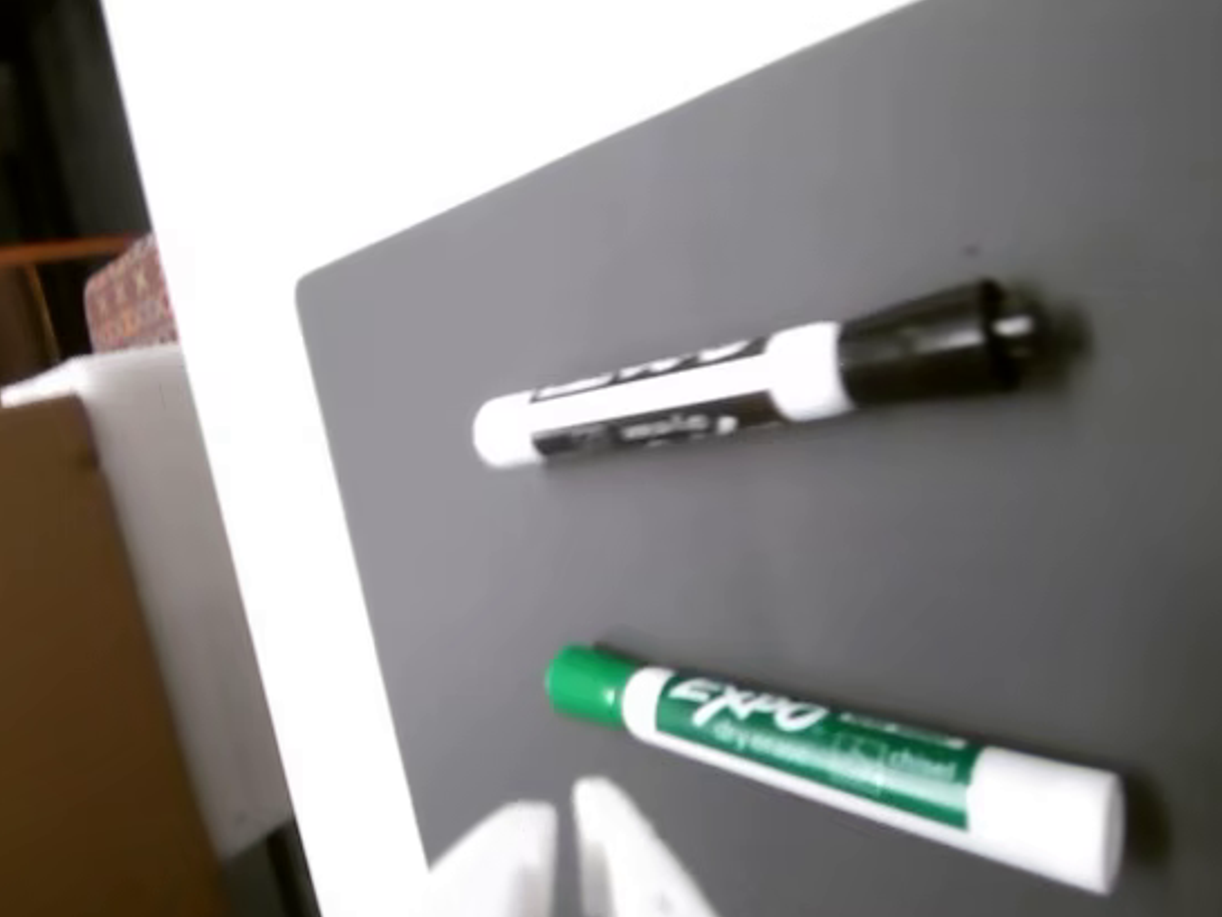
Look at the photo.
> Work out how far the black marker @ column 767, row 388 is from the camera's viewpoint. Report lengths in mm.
141 mm, roughly.
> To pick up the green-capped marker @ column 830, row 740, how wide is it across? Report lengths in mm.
About 18 mm.
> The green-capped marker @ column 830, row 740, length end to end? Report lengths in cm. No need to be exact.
About 12 cm, I think.
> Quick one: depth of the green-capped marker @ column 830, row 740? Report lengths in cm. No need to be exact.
It's 15 cm away.
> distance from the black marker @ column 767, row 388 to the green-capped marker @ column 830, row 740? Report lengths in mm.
roughly 69 mm
